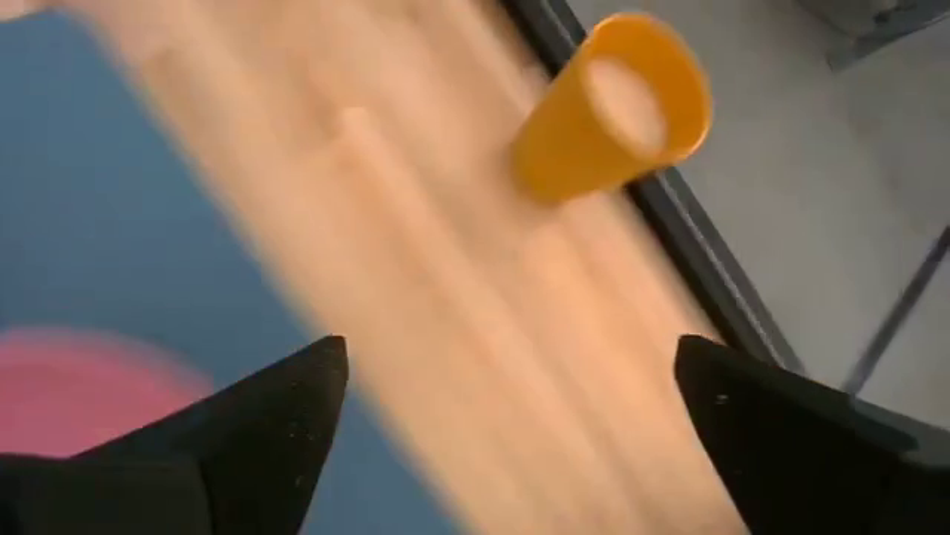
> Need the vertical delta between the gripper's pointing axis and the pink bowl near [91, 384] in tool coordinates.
3 cm down.
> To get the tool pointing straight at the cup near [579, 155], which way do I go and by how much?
5 cm right, 2 cm up.
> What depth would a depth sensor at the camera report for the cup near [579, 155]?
~25 cm.
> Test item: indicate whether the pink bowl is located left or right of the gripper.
Left.
